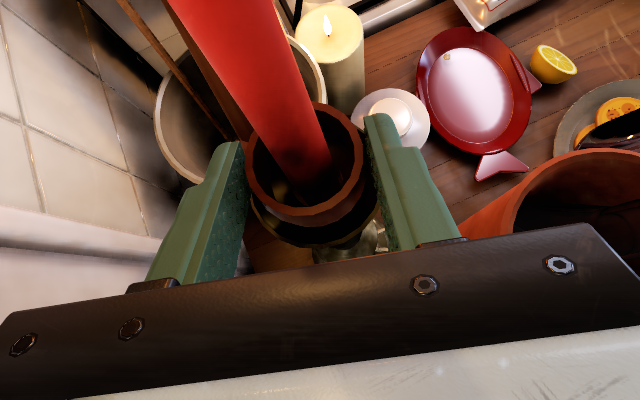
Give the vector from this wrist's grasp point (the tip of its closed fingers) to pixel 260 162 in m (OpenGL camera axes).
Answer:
(-0.018, -0.006, 0.004)

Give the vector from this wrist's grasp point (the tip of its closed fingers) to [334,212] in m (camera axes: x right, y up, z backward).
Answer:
(0.011, -0.025, 0.017)

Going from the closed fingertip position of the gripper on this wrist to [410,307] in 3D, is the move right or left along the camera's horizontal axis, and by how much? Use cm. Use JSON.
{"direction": "right", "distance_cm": 2.0}

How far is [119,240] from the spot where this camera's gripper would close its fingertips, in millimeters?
165

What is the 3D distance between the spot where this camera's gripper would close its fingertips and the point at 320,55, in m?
0.29

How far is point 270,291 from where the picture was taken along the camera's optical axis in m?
0.07

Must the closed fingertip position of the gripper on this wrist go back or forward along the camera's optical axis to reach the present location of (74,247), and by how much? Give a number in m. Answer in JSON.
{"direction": "forward", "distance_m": 0.057}

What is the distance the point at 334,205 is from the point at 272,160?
1.76 inches

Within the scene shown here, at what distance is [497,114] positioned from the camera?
49.3cm

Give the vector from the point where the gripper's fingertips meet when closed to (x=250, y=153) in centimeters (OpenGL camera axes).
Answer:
(-2.0, -0.3, 1.4)

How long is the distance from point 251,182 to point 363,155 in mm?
42

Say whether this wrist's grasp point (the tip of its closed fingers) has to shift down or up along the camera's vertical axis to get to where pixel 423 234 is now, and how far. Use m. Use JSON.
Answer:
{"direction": "down", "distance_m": 0.028}

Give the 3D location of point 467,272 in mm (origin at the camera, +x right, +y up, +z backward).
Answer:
(24, -12, -60)

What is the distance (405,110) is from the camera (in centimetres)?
41.9

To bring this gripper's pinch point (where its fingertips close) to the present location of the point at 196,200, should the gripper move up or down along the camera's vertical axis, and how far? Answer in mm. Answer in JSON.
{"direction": "down", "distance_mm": 21}

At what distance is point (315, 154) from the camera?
0.384ft

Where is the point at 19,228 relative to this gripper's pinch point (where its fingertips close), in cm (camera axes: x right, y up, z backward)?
(-13.5, -3.4, -2.3)

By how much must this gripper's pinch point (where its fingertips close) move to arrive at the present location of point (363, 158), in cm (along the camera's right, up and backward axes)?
(2.1, -0.6, 1.9)

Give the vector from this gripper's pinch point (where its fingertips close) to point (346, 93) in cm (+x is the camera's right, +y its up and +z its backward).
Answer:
(3.9, 11.3, -31.2)

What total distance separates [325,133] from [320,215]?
0.142 ft
